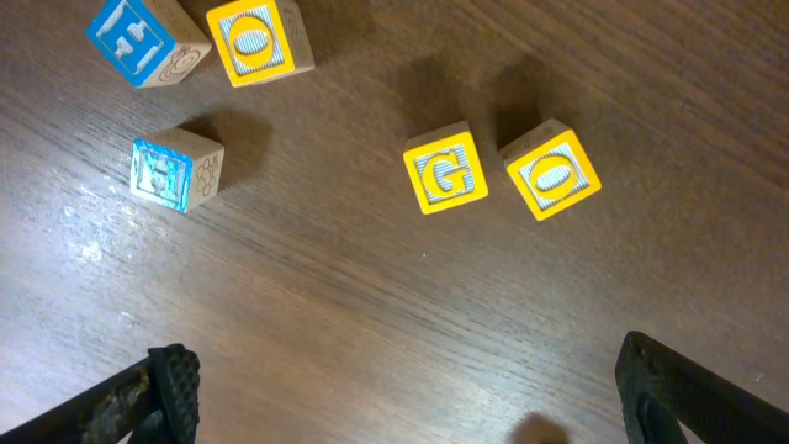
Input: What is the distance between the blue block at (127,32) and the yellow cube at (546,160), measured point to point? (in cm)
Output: roughly 18.4 centimetres
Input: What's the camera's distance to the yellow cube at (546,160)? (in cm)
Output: Roughly 16.7 centimetres.
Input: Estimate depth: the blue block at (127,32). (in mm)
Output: 166 millimetres.
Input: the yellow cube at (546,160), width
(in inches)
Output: Roughly 1.2 inches.
